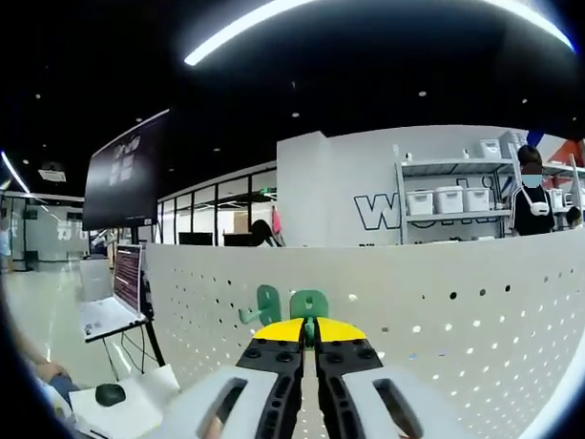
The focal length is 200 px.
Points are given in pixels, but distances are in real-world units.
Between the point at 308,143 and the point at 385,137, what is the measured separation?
109.3cm

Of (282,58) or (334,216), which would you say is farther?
(334,216)

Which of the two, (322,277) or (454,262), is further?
(322,277)

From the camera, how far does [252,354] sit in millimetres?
64

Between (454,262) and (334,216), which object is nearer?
(454,262)

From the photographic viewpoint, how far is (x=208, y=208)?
4.482m

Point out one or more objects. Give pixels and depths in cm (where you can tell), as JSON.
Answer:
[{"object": "laptop", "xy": [118, 295]}, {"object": "person", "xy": [532, 195]}, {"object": "mounted hook", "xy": [266, 303], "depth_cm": 17.7}, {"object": "pegboard", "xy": [467, 314], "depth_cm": 9.5}]

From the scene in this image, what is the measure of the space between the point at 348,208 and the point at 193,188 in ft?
13.389

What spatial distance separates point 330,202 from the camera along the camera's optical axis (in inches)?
106.47

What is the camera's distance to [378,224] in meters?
2.397

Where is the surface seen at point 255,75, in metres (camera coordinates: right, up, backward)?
(-0.465, 1.678, -1.901)

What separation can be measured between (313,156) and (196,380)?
9.169ft

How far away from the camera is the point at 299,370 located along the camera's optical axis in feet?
0.193

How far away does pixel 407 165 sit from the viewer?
1.766 metres

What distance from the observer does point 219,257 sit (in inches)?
8.27

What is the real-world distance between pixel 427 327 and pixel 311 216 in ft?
8.405

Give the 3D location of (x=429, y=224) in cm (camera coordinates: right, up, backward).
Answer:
(166.0, -5.6, -204.4)

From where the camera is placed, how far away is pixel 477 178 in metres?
1.732
